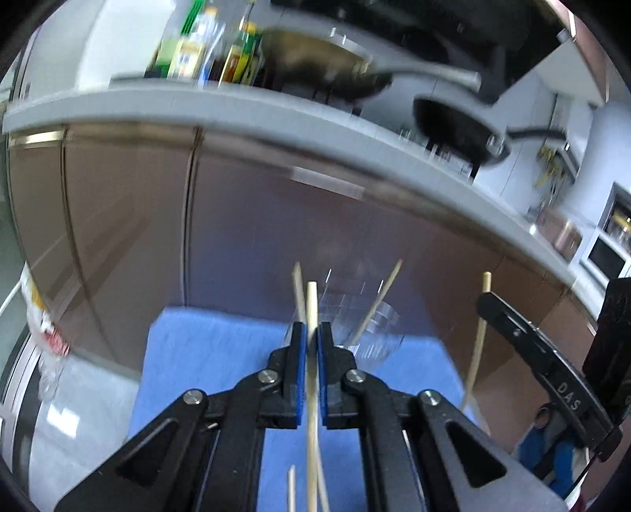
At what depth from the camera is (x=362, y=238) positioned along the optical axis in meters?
0.329

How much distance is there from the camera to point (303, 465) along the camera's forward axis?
0.230 m

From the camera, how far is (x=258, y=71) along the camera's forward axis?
527 mm

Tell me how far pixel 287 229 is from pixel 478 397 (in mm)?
1161

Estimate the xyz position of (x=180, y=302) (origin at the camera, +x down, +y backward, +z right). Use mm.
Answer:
(64, -372, -228)

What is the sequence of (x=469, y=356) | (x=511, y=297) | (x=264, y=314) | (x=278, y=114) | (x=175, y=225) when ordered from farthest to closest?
(x=469, y=356) > (x=511, y=297) > (x=264, y=314) > (x=175, y=225) > (x=278, y=114)

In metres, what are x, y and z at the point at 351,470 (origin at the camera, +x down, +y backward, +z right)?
(0.277, -0.236, 0.053)

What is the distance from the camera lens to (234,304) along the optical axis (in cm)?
38.3

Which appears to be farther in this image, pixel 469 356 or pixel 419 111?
pixel 469 356

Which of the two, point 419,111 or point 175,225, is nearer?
point 175,225

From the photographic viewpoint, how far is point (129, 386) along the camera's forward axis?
540 millimetres

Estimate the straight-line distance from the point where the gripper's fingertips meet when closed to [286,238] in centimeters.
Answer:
20.4

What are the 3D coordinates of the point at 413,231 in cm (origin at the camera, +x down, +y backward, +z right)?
(-4.9, -32.8, 14.5)

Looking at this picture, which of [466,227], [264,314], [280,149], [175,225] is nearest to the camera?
[280,149]

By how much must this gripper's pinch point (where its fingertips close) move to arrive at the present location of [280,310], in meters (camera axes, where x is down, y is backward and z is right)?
(0.041, -0.269, -0.053)

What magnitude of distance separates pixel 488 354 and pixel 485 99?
3.146ft

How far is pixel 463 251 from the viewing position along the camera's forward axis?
359 mm

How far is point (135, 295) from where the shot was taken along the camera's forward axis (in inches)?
14.00

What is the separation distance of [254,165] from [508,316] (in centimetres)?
28.2

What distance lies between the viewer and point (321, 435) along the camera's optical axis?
0.275m

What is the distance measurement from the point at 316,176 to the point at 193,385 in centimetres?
31.8

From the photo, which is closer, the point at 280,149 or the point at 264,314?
the point at 280,149

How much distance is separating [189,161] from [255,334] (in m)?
0.282

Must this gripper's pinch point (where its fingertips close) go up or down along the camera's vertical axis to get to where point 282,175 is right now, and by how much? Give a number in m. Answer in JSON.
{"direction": "up", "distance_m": 0.139}

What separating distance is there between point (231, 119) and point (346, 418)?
27.4 centimetres

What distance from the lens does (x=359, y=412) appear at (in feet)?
0.220

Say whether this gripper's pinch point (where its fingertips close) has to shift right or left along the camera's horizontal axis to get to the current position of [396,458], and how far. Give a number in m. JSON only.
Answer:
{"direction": "right", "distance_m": 0.021}
